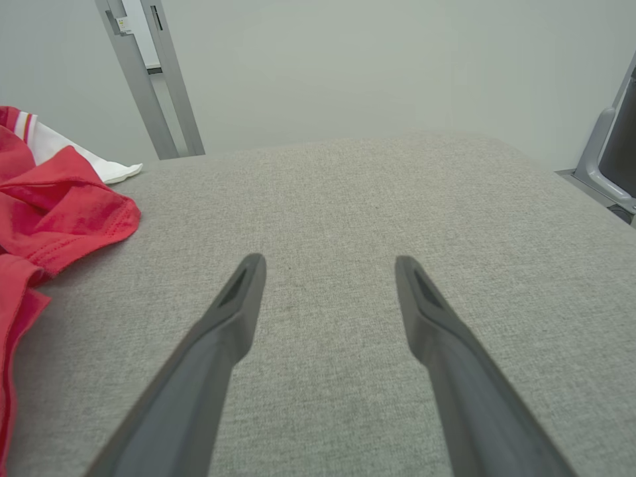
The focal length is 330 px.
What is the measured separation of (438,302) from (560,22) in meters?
0.838

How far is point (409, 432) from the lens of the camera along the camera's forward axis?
0.450ft

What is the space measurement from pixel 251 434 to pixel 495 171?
0.302m

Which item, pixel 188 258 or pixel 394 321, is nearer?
pixel 394 321

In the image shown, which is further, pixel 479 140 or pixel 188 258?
pixel 479 140

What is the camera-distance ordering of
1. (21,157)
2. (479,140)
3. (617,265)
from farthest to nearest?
1. (479,140)
2. (21,157)
3. (617,265)

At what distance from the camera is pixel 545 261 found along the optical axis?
0.687 feet

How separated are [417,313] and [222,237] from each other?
181mm

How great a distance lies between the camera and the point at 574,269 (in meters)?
0.203

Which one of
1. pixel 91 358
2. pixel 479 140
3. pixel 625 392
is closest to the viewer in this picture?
pixel 625 392

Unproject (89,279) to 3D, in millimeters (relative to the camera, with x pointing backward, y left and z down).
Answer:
(-210, 149, 27)

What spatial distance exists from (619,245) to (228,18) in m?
0.604

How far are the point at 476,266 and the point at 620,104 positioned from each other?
0.935 metres

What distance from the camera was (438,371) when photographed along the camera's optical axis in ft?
0.243

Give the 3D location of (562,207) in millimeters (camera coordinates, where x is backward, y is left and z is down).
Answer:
(-261, -199, -25)

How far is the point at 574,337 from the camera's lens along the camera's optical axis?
0.166 metres

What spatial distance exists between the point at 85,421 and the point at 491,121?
856 mm

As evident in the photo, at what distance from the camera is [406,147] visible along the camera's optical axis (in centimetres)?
36.1

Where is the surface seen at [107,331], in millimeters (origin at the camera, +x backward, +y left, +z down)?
(-179, 117, 52)

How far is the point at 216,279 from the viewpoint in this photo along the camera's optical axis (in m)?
0.205

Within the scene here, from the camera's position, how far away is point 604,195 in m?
0.837

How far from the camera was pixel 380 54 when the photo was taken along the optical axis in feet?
1.993

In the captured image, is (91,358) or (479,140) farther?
(479,140)
